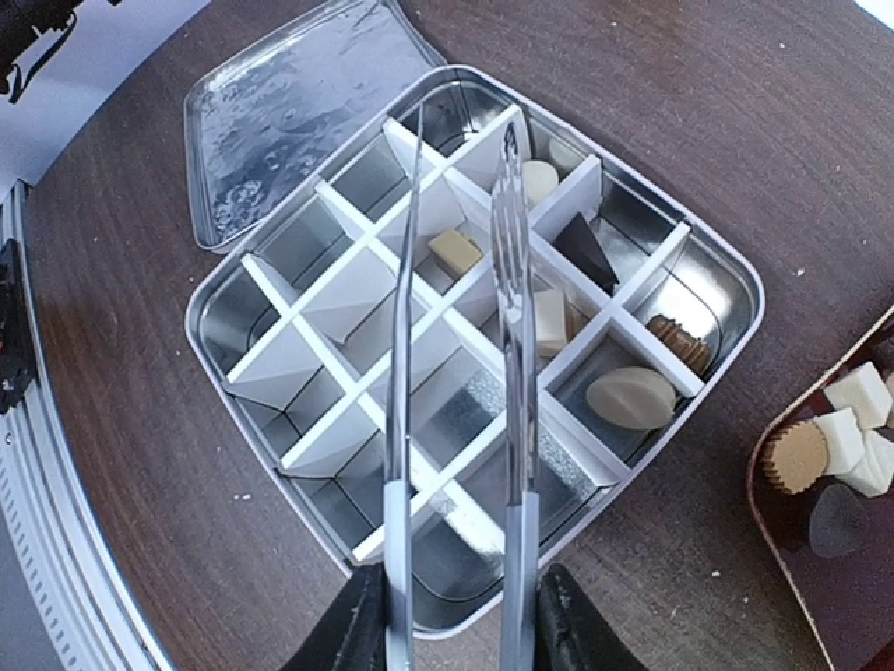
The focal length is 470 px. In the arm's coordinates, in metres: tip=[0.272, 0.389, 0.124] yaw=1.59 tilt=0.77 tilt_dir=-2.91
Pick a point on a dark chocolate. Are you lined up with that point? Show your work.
Dark chocolate: pixel (579, 245)
Going straight down, the gripper lands at: (498, 549)
Gap right in the image ≈ 0.037 m
Gap up in the image ≈ 0.117 m
Image right, in the arm's axes = (cos(yaw), sin(yaw)) = (cos(1.59), sin(1.59)) = (-0.019, 1.000)
Image up, in the arm's axes = (-sin(yaw), cos(yaw)) = (-1.000, -0.019)
Move = gap right × image right + gap up × image up = 0.037 × (-0.019, 1.000) + 0.117 × (-1.000, -0.019) = (-0.118, 0.035) m
Target = tip + move = (0.272, 0.389) + (-0.118, 0.035) = (0.154, 0.424) m
Distance to move = √((-0.118)² + 0.035²) = 0.123 m
Lined up (within 0.02 m)? 0.123 ≥ 0.02, so no
